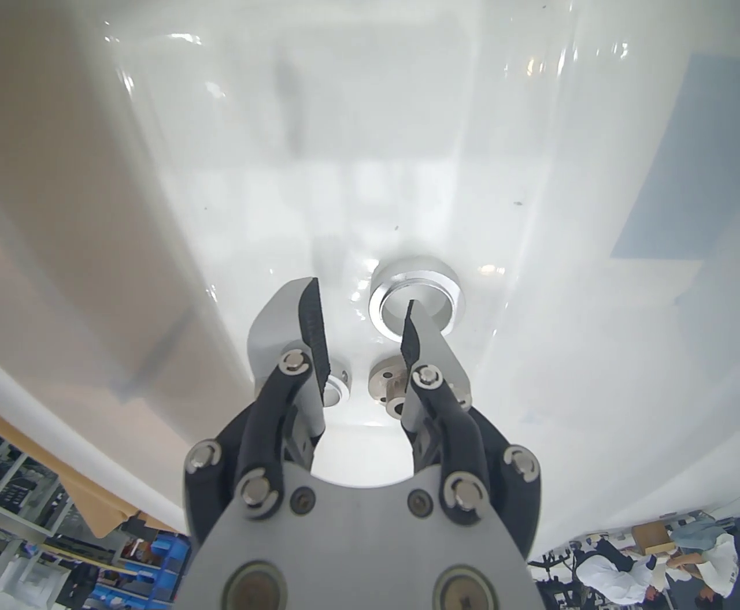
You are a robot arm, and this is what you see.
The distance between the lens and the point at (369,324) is 173 mm.
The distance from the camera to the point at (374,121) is 106 mm.
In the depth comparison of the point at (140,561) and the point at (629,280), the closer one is the point at (629,280).
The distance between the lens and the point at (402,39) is 90 mm.
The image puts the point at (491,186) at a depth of 118 mm.
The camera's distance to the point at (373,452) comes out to 280 mm.
